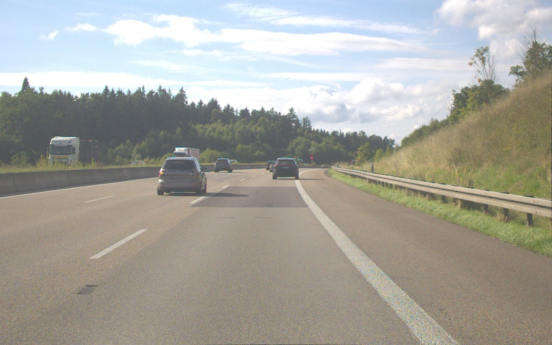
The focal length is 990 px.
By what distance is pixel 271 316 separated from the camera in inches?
374

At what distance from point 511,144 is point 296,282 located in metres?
27.8

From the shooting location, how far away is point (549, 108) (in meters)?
42.7

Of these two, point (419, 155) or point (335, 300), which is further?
point (419, 155)

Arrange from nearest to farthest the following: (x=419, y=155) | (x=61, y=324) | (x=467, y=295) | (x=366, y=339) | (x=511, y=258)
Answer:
(x=366, y=339) → (x=61, y=324) → (x=467, y=295) → (x=511, y=258) → (x=419, y=155)

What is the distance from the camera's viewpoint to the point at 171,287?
11647mm

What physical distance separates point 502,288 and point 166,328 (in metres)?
4.73

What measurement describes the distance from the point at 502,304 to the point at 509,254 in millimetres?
5537

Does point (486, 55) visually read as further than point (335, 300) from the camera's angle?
Yes

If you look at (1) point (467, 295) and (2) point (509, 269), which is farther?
(2) point (509, 269)

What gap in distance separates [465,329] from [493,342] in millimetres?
737

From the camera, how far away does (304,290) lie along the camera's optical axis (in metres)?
11.5

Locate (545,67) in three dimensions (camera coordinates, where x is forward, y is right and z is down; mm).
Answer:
(56040, 15459, -5749)

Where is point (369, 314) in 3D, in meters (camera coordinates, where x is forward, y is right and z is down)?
(9.70, 0.94, 1.43)

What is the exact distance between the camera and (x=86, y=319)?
927cm

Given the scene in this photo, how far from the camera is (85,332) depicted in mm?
8664

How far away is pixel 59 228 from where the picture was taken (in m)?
20.8

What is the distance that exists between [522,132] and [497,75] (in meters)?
20.6

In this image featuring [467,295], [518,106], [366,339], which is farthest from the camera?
[518,106]

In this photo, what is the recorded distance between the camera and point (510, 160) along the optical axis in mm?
36115

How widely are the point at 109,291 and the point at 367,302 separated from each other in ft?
9.63

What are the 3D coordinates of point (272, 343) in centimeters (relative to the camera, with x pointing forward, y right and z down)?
(816, -1, 143)

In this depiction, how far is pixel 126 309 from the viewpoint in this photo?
10002mm
